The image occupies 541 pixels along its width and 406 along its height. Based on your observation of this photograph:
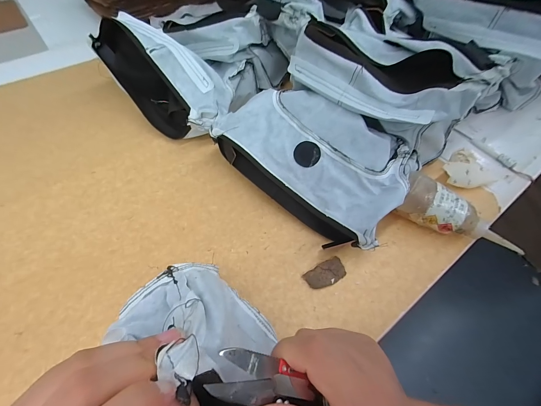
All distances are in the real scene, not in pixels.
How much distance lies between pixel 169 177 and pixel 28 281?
226mm

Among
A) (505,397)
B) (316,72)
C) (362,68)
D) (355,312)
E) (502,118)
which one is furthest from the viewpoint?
(505,397)

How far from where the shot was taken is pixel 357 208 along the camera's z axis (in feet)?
1.122

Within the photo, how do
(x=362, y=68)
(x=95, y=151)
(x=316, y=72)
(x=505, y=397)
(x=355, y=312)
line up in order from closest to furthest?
1. (x=355, y=312)
2. (x=362, y=68)
3. (x=316, y=72)
4. (x=95, y=151)
5. (x=505, y=397)

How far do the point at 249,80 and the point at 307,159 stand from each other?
23.2cm

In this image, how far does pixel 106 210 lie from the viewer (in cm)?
39.3

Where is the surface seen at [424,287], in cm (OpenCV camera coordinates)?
(19.9, 11.0, 33.4)

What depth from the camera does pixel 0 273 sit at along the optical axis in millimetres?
337

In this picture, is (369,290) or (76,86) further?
(76,86)

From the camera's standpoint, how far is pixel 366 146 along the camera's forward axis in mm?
370

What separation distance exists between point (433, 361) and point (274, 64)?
164.8 centimetres

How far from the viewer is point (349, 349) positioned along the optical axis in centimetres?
15.1

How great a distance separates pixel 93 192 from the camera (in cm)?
40.8

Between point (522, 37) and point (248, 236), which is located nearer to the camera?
point (248, 236)

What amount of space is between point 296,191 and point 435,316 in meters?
1.472

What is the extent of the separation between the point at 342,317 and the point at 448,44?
0.415 meters

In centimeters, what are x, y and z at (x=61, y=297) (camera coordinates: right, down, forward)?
(-26.1, 11.8, 32.2)

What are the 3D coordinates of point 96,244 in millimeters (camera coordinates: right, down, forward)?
(-245, 58, 363)

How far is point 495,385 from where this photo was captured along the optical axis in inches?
45.85

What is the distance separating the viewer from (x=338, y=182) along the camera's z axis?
0.367 meters

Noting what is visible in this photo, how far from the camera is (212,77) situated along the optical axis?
451 millimetres

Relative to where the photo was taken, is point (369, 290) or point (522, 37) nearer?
point (369, 290)

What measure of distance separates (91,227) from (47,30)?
0.643 metres
